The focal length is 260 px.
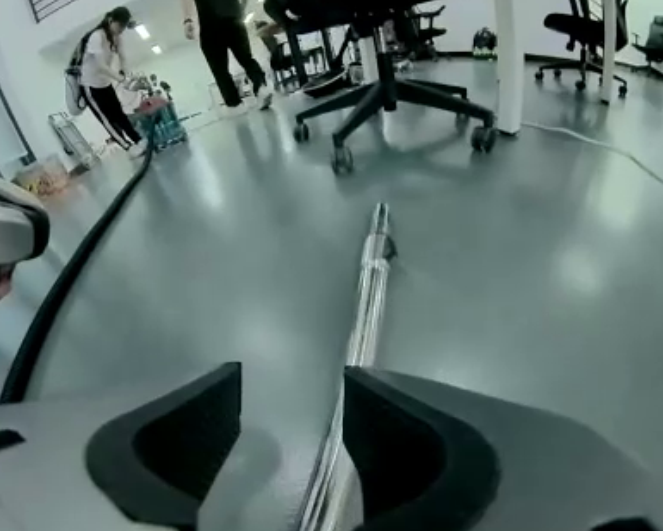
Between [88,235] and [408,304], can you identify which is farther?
[88,235]

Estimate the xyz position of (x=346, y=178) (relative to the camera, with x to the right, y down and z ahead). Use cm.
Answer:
(4.1, -20.9, 61.3)

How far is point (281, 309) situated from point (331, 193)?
316mm

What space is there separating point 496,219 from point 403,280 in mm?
213

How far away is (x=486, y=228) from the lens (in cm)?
40.4

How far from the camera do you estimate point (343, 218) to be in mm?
488

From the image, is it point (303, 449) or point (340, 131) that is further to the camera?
point (340, 131)

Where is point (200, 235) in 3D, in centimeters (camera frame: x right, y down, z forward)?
(-29.3, -6.6, 53.7)

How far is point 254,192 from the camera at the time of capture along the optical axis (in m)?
0.657

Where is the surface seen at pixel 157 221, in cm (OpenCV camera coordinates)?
(-50.2, -12.3, 64.7)

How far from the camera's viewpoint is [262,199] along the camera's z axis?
611 mm

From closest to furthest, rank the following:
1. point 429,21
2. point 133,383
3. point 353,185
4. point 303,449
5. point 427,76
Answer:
point 303,449 → point 133,383 → point 353,185 → point 427,76 → point 429,21

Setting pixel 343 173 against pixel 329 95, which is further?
pixel 329 95

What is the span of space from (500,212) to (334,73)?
2237 mm

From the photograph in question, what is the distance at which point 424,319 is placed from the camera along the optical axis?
306mm

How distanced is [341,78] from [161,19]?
561.4 cm

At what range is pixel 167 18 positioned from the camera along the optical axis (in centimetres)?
361.3

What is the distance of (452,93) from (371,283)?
2.948 ft

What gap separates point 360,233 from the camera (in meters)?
0.445

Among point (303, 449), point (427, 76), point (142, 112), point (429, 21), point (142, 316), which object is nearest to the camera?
point (303, 449)

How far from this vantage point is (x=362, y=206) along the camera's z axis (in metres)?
0.510

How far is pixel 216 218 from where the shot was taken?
0.584 meters

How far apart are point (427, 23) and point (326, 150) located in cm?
443.0
